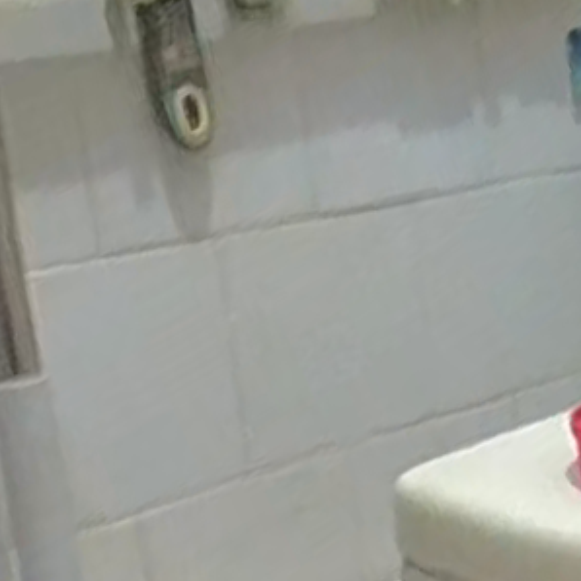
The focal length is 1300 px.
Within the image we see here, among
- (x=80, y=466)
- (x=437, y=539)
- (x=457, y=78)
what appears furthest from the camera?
(x=457, y=78)

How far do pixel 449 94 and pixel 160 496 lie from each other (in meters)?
0.340

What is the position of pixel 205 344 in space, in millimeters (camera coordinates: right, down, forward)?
(-51, 32, 793)

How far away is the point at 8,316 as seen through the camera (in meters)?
0.651

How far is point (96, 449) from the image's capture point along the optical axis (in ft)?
2.316

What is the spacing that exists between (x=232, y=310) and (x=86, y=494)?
0.167 meters

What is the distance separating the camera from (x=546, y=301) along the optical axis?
0.942 m

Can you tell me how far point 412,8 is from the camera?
0.841 m

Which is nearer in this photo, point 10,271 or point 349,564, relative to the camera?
point 10,271

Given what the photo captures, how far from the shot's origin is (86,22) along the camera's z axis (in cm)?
72.8

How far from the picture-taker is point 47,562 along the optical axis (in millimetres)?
666

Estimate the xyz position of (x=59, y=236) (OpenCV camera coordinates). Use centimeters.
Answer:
(-12.6, -3.0, 72.4)

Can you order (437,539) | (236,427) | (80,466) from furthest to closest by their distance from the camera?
(236,427) → (80,466) → (437,539)

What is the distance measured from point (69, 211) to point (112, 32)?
105 mm

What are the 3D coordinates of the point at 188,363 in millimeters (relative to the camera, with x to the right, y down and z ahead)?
(-61, 44, 782)

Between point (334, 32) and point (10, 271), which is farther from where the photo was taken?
point (334, 32)

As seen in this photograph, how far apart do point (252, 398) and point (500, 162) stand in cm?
26.3

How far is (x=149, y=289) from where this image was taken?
764 mm

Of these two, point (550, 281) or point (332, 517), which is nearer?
point (332, 517)

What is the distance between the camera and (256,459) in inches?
31.98

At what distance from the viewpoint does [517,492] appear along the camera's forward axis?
1.908ft

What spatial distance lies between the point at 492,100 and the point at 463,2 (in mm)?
81

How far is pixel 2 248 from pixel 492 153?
0.404 metres
